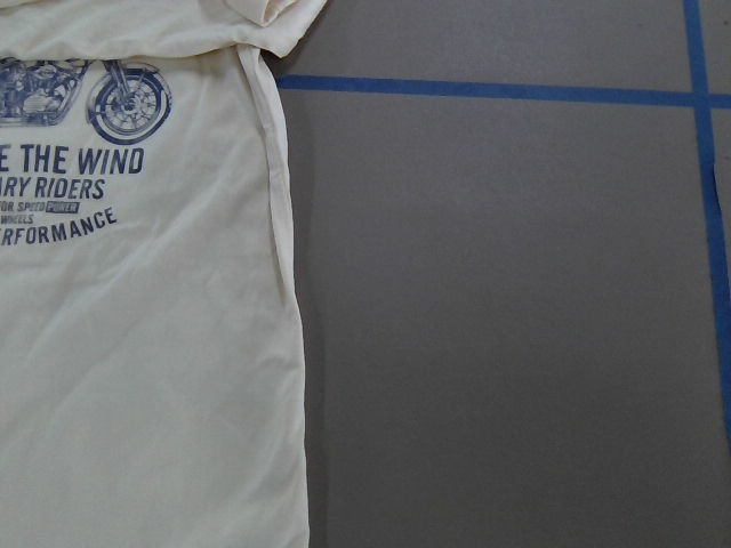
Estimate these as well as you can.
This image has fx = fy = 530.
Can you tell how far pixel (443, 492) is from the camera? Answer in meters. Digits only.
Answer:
0.268
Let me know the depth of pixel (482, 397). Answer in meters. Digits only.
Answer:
0.279
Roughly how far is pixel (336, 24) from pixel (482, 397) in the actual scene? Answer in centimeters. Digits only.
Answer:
24.7
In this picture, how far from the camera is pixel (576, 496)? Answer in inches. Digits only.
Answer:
10.5
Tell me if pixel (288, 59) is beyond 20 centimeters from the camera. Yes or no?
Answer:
Yes.
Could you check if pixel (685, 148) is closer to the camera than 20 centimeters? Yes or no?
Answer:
No.
